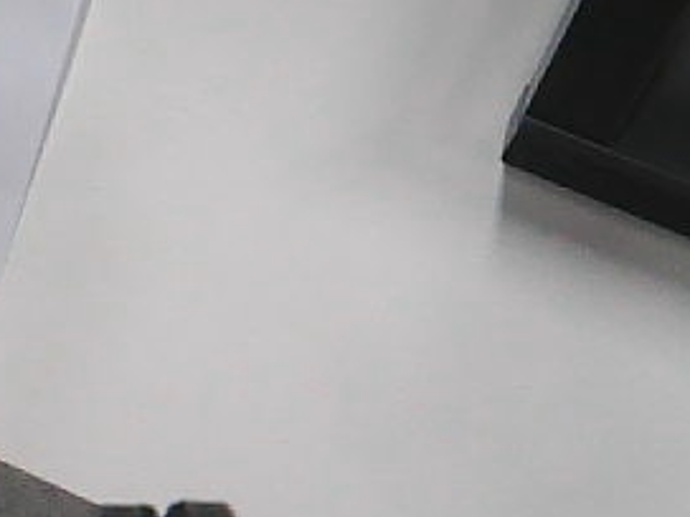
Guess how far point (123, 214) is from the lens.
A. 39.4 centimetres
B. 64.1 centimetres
B
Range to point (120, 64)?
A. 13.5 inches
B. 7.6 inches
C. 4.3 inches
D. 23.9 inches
D
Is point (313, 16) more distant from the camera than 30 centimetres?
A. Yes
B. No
A
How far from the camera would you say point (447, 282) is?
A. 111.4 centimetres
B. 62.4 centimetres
B
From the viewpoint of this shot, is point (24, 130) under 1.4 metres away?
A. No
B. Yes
B
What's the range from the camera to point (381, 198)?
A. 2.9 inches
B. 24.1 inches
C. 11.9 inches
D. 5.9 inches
B
